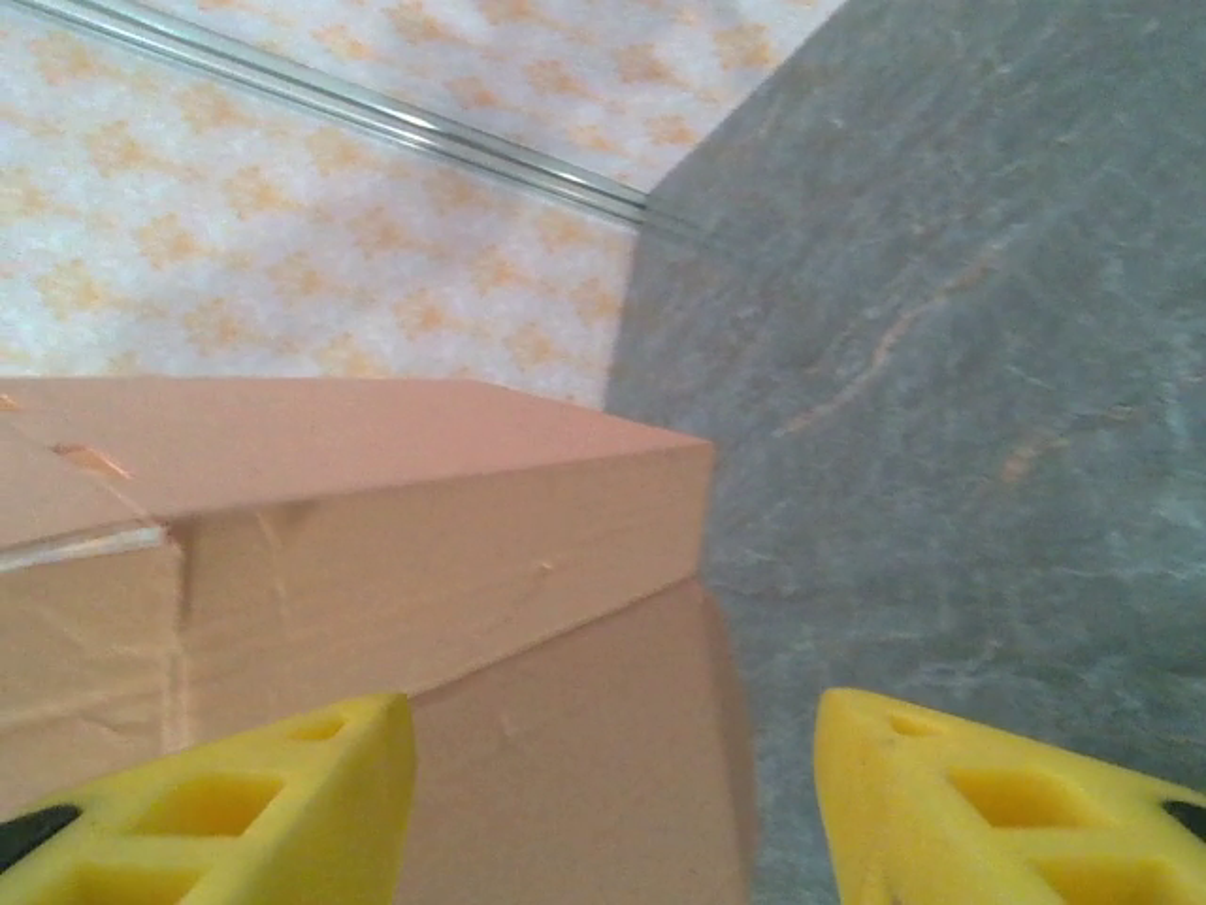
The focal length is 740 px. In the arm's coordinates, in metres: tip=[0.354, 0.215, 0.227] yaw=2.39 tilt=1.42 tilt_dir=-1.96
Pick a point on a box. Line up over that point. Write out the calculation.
Box: pixel (236, 555)
Where the gripper would land: right of the image
Error right in the image ≈ -0.022 m
Error up in the image ≈ 0.026 m
Image right, in the arm's axes = (cos(yaw), sin(yaw)) = (cos(2.39), sin(2.39)) = (-0.731, 0.683)
Image up, in the arm's axes = (-sin(yaw), cos(yaw)) = (-0.683, -0.731)
Move = error right × image right + error up × image up = -0.022 × (-0.731, 0.683) + 0.026 × (-0.683, -0.731) = (-0.002, -0.034) m
Goal = tip + move = (0.354, 0.215) + (-0.002, -0.034) = (0.352, 0.181) m
Length of the move = √((-0.002)² + (-0.034)²) = 0.034 m
Lined up already (within 0.02 m)? 0.034 ≥ 0.02, so no
